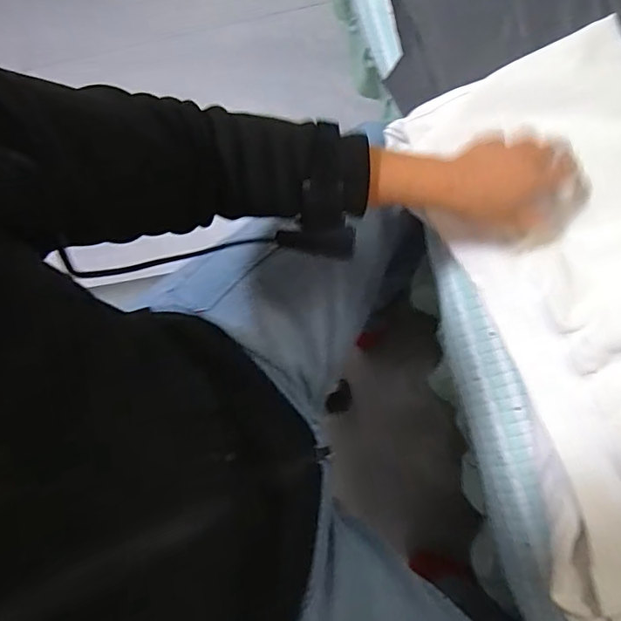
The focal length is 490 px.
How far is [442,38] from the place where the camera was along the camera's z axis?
1.819 feet

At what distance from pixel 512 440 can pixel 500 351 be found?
0.287 ft

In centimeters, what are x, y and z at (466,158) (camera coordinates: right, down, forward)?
(14.3, -14.1, 41.4)

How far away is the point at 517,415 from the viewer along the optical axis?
499 mm

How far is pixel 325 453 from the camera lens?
1.631ft

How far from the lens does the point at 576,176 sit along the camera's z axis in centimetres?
44.9

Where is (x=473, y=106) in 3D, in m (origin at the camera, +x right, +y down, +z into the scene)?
(0.190, -0.240, 0.515)

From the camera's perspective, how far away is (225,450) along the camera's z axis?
1.312 feet

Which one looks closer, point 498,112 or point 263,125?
point 263,125

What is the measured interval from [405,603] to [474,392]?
198mm

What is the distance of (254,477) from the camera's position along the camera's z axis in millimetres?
406

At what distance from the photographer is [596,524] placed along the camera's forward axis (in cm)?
44.2

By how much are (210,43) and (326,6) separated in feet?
1.155

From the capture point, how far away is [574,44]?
48.9 centimetres

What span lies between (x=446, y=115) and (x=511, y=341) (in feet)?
0.875

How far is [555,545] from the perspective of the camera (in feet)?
1.463

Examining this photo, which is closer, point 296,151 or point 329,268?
point 296,151

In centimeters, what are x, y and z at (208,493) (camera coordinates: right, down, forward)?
(-6.5, 11.9, 39.6)

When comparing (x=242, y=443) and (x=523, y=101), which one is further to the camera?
(x=523, y=101)

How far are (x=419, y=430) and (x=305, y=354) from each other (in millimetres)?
896

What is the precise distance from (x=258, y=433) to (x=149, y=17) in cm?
140.7
